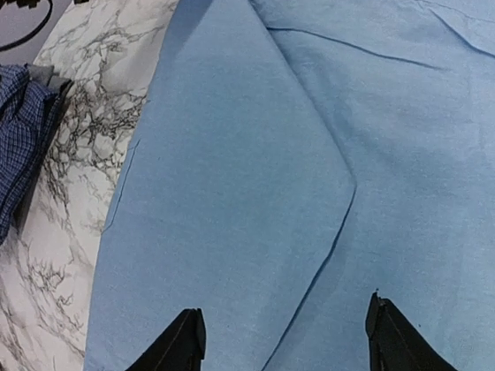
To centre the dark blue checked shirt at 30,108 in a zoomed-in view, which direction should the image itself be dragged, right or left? right
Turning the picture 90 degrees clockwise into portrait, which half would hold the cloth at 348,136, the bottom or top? bottom
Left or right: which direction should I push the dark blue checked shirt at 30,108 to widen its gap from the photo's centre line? left
